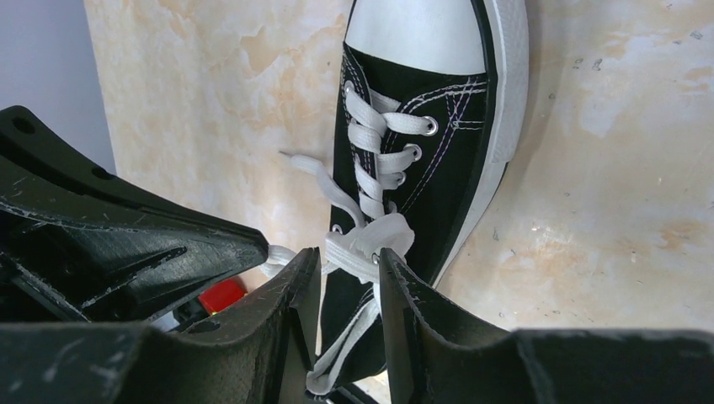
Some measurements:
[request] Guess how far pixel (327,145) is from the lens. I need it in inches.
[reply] Roughly 9.7 in.
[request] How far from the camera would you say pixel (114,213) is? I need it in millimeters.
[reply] Roughly 150 mm.
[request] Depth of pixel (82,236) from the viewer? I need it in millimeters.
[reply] Roughly 153 mm.
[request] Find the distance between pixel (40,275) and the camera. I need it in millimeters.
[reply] Roughly 144 mm.
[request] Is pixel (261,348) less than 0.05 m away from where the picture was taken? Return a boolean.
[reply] False
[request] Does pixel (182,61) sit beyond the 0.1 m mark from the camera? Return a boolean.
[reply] True
